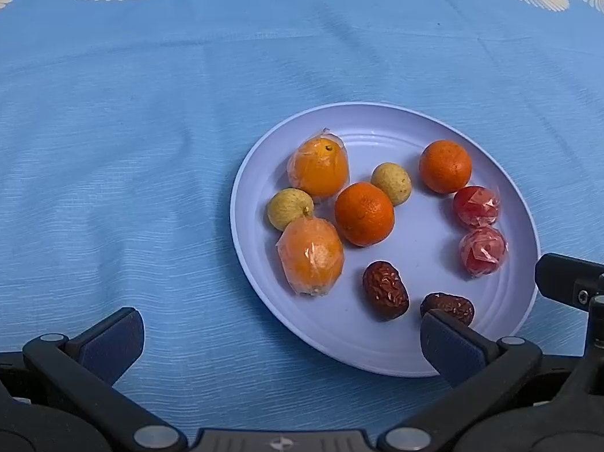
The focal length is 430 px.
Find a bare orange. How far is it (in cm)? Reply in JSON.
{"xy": [362, 207], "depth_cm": 24.3}
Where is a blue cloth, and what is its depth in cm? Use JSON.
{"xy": [46, 176], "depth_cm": 27.1}
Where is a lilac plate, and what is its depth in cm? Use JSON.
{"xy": [337, 321], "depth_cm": 23.0}
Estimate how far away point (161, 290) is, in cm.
23.4
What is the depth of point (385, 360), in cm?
21.3
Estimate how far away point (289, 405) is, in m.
0.203
